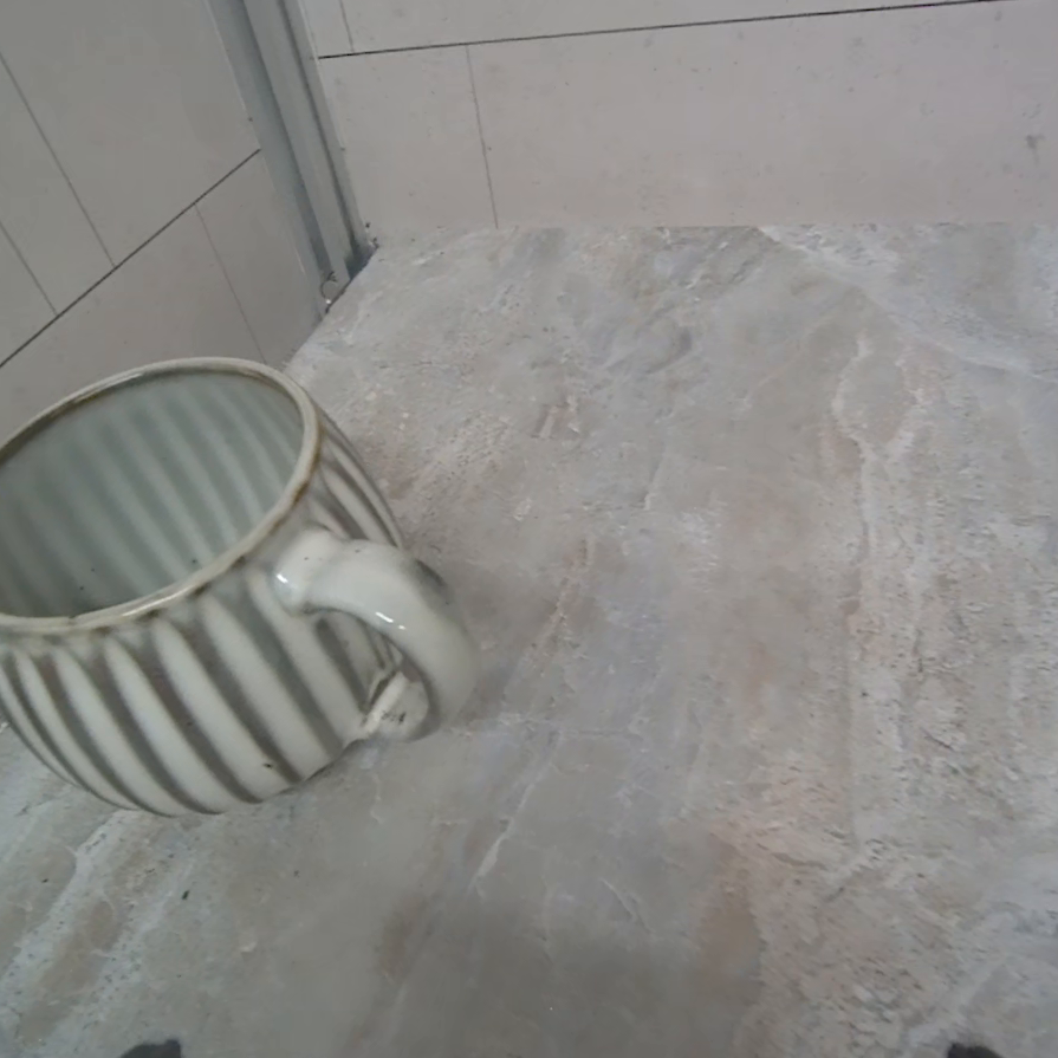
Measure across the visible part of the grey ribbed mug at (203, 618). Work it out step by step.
Actual span ≈ 10.7 cm
Edges: (89, 388), (288, 787)
Apparent span = √((288 − 89)² + (787 − 388)²) = 446 px
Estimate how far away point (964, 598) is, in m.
0.222
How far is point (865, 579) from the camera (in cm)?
23.2
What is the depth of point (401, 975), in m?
0.179
